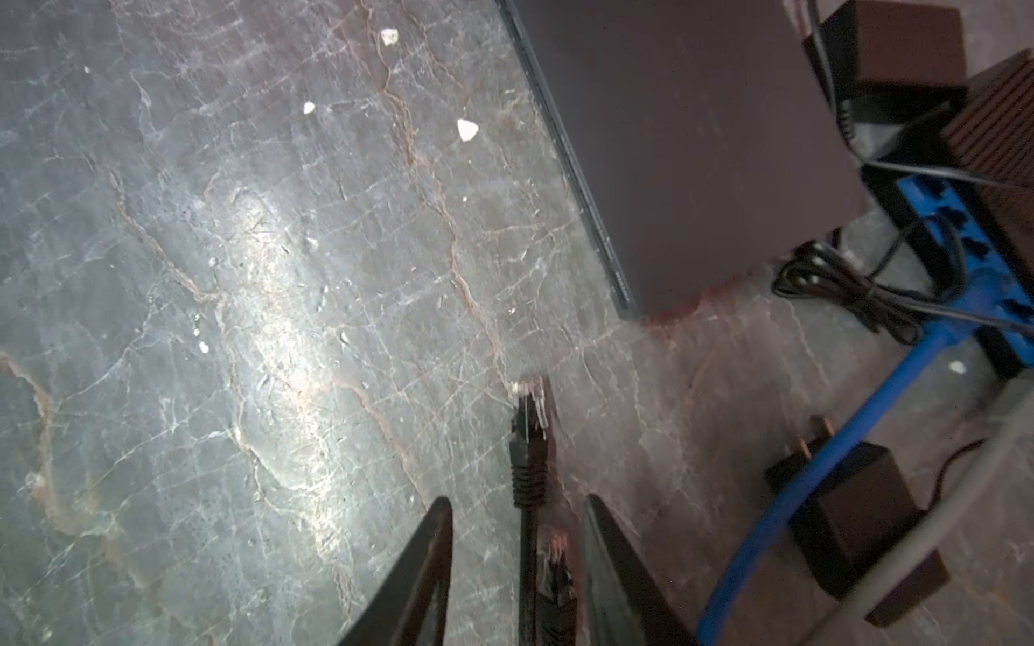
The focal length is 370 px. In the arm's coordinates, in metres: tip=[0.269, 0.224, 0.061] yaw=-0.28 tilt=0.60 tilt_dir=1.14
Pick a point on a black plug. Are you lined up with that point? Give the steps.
Black plug: pixel (528, 442)
Going straight down, the gripper lands at: (493, 466)
Gap right in the picture ≈ 0.012 m
Gap up in the picture ≈ 0.011 m
Picture right, in the arm's axes = (cos(yaw), sin(yaw)) = (cos(-0.28), sin(-0.28)) = (0.961, -0.276)
Picture up, in the arm's axes = (-sin(yaw), cos(yaw)) = (0.276, 0.961)
Move = gap right × picture right + gap up × picture up = 0.012 × (0.961, -0.276) + 0.011 × (0.276, 0.961) = (0.015, 0.007) m
New position = tip + move = (0.269, 0.224) + (0.015, 0.007) = (0.284, 0.231) m
Length of the move = √(0.015² + 0.007²) = 0.017 m
Lined up (within 0.02 m)? 0.017 < 0.02, so yes
